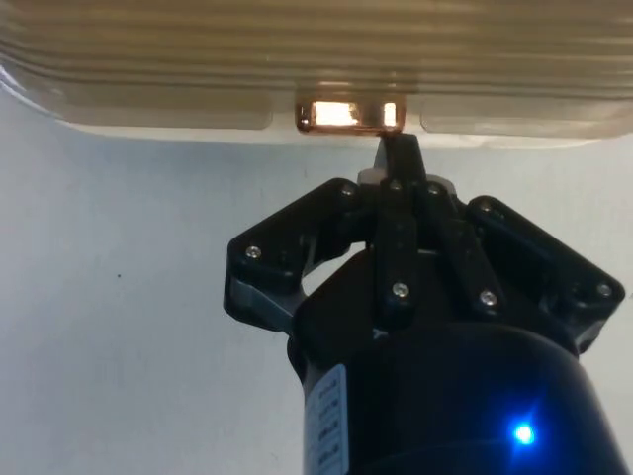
depth of point column 70, row 396
[a] 0.535 meters
[b] 0.330 meters
-> [a] 0.535 meters
So is point column 26, row 150 further from the camera than 0.82 meters, would you say?
[a] No
[b] Yes
-> [a] No
What's the camera's distance to point column 605, row 390?
[a] 1.184 meters
[b] 0.251 meters
[c] 0.546 meters
-> [c] 0.546 meters
Depth of point column 553, row 217 from the viewer?
[a] 0.312 meters
[b] 0.477 meters
[c] 0.204 meters
-> [b] 0.477 meters
distance camera point column 57, row 288
[a] 0.164 meters
[b] 0.284 meters
[c] 0.095 meters
[d] 0.493 meters
-> [d] 0.493 meters
